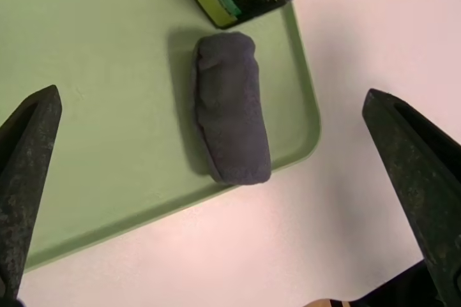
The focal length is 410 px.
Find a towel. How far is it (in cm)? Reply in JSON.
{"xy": [230, 106], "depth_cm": 32.2}
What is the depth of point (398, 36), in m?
0.47
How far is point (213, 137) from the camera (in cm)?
33.0
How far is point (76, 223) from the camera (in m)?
0.32
